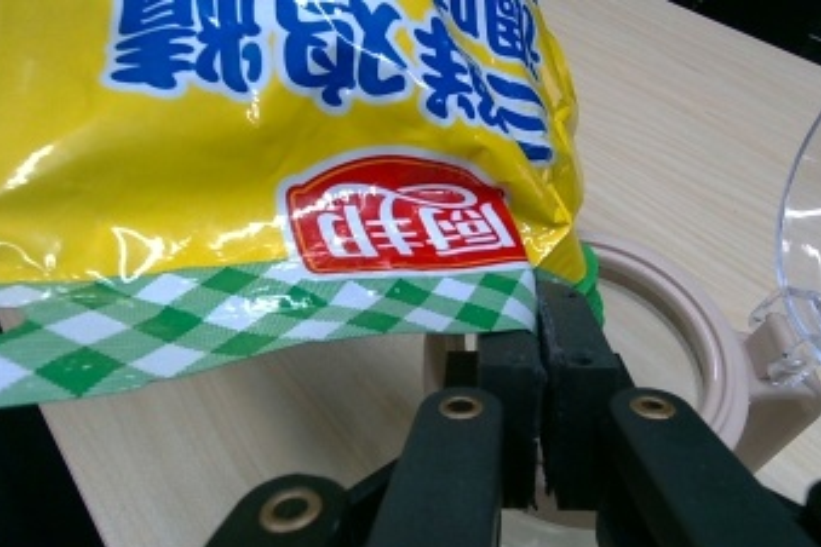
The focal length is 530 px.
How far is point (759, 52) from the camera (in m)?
0.48
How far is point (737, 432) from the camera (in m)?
0.11
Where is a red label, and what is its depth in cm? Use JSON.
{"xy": [398, 211], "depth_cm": 9.4}
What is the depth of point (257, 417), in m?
0.20
